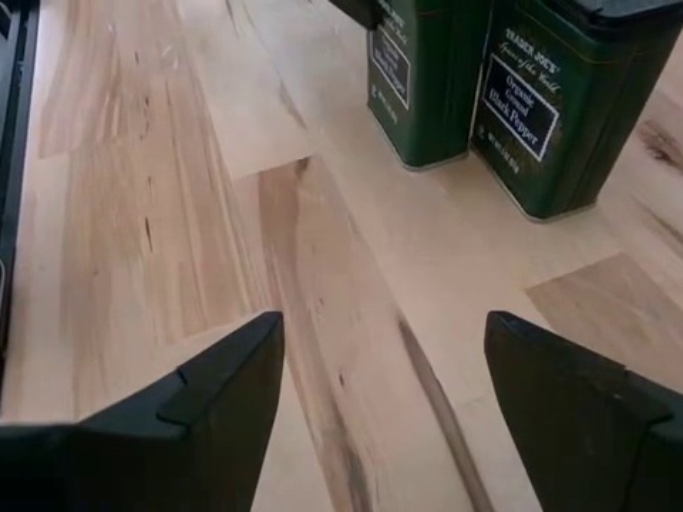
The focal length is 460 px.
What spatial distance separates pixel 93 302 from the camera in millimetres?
180

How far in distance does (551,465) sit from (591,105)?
11.1cm

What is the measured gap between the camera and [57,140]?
24.6 centimetres

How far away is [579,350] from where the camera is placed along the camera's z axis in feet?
0.27

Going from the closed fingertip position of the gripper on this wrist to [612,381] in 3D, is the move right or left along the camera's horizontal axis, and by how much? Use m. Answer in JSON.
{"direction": "right", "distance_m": 0.029}

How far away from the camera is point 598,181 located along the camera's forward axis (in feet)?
0.56

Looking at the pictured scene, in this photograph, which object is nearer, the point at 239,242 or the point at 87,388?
the point at 87,388

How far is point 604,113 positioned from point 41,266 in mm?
221

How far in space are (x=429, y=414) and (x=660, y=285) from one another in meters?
0.10

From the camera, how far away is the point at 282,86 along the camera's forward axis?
10.11 inches

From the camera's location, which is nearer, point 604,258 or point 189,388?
point 189,388

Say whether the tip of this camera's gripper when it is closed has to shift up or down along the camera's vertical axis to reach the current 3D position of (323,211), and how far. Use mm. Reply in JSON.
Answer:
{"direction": "up", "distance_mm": 37}

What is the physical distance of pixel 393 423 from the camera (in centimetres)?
14.3

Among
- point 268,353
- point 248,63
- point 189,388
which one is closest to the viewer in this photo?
point 189,388

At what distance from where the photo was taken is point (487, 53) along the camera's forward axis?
175 mm

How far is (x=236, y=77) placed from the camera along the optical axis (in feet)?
0.87

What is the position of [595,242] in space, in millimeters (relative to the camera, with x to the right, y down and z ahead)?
(98, -5, 175)

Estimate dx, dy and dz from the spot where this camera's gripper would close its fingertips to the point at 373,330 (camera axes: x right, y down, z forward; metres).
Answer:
(-0.001, 0.008, 0.053)

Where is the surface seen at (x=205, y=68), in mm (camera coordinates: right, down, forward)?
(-81, -111, 274)

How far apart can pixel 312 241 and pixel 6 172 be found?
0.553 feet

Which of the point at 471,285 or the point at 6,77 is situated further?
the point at 6,77

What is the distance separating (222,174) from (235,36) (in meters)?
0.13

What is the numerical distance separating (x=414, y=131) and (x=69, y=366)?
159 millimetres

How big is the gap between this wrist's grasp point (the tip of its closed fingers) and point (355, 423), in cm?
4.9

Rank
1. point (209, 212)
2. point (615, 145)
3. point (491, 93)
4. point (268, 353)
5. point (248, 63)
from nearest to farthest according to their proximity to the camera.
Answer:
point (268, 353), point (615, 145), point (491, 93), point (209, 212), point (248, 63)

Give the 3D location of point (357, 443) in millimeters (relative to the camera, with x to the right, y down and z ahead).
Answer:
(5, 57, 140)

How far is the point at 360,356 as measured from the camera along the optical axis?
0.16 m
